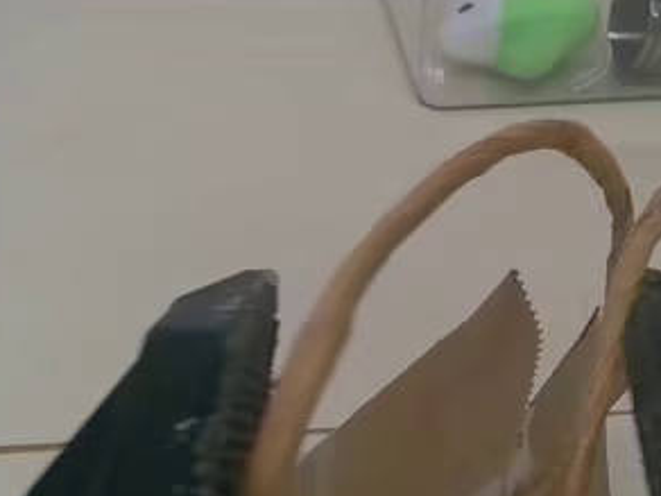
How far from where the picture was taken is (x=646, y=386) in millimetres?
91

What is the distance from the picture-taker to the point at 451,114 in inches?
18.52

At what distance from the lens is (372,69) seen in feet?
1.650

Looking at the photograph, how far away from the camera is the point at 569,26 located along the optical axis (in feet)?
1.538

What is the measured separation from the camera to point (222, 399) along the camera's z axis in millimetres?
73

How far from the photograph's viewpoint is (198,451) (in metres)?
0.068

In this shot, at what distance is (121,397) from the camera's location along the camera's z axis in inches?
2.93

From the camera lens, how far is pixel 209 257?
378 mm

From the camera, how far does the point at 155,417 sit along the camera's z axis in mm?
72
